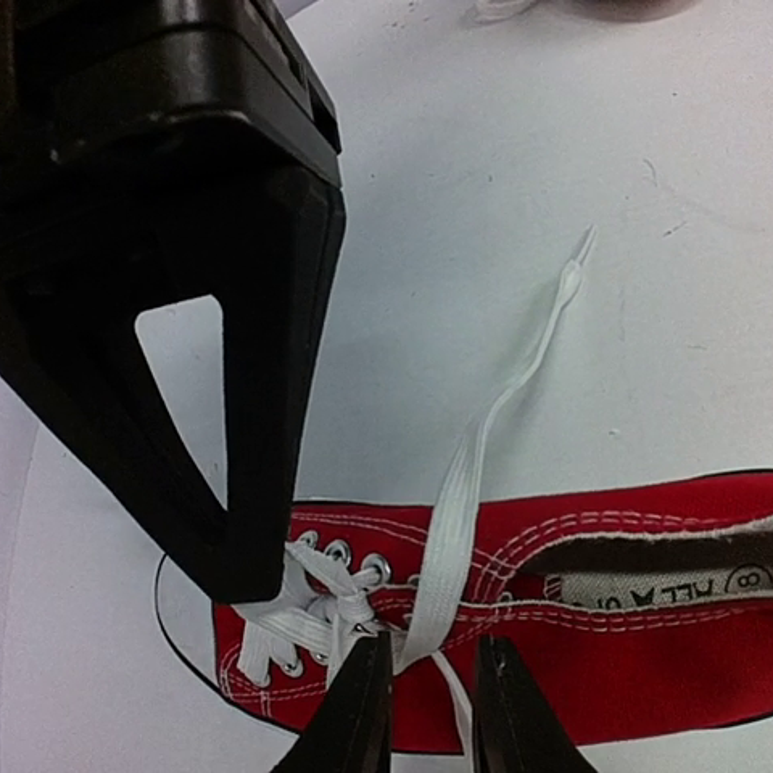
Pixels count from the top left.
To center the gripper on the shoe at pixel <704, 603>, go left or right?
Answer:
Right.
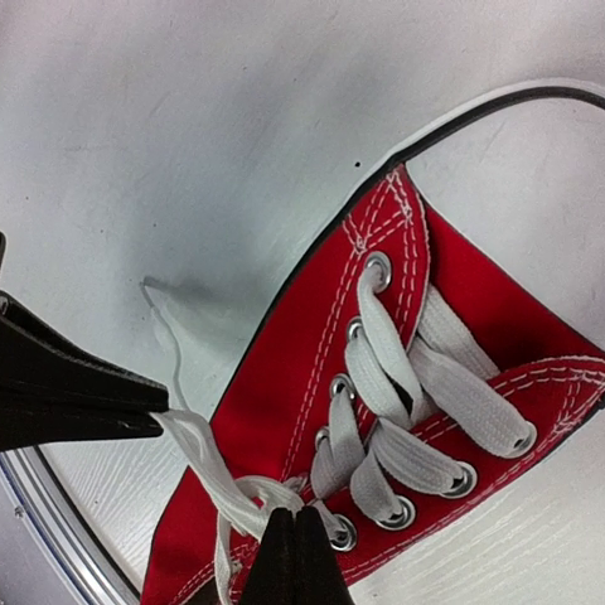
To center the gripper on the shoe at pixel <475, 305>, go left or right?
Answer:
Right.
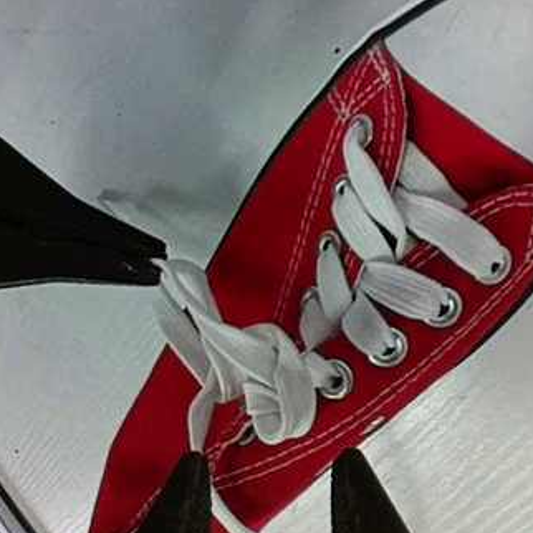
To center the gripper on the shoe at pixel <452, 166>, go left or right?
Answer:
Right.
